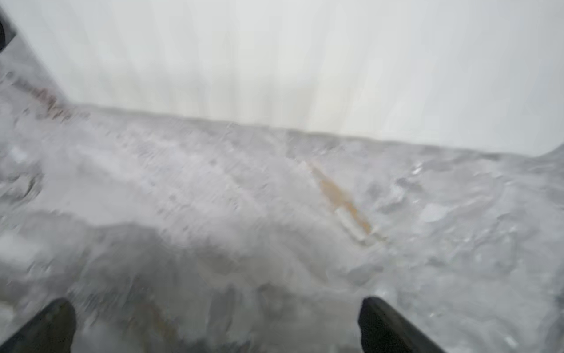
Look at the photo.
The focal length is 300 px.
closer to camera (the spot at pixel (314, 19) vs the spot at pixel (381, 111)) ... the spot at pixel (314, 19)
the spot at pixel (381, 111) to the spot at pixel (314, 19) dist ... 0.065 m
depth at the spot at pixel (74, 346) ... 0.130 m
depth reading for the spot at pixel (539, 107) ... 0.157 m
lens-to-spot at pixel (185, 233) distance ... 0.160 m
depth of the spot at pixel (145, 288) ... 0.145 m
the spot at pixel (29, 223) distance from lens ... 0.149 m
